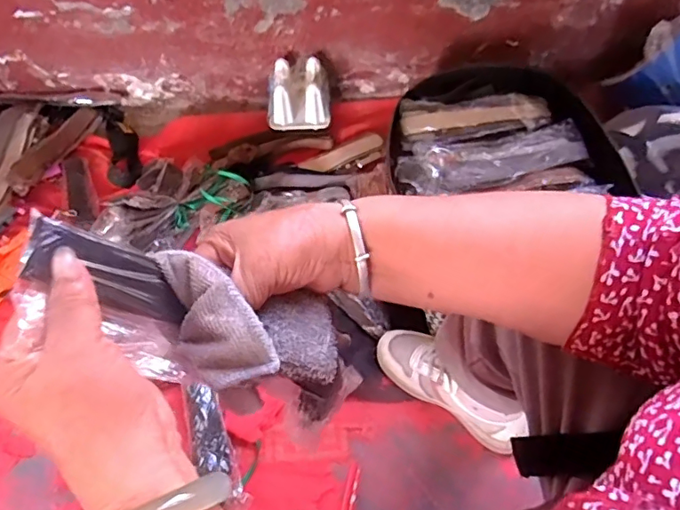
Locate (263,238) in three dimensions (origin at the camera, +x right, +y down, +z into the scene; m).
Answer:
(-0.045, -0.010, 0.305)

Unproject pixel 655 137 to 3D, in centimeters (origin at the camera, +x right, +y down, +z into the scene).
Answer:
(53.2, -19.9, 92.5)

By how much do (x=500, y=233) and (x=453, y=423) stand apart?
21.57 inches

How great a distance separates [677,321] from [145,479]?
288 millimetres

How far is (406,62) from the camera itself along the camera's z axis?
3.608 feet

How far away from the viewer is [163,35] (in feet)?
3.291

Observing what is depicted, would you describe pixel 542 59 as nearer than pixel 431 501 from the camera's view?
No

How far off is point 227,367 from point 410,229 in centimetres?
13.5

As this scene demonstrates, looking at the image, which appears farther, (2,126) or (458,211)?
(2,126)

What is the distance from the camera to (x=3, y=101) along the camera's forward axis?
1.080m

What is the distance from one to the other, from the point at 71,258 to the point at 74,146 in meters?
0.982

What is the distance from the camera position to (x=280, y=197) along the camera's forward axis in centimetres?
98.7

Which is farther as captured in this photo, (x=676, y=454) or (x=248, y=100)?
(x=248, y=100)

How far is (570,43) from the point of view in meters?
1.081

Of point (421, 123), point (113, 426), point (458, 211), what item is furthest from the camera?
point (421, 123)

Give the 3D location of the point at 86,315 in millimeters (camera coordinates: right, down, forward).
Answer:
(-120, 29, 242)

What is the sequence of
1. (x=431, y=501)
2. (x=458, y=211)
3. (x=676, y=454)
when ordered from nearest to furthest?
(x=676, y=454)
(x=458, y=211)
(x=431, y=501)

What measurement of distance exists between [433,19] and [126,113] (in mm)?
676

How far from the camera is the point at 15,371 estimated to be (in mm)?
226

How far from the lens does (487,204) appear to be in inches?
13.48

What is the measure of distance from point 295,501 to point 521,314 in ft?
1.774

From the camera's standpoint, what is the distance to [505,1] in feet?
3.262

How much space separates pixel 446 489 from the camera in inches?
30.04
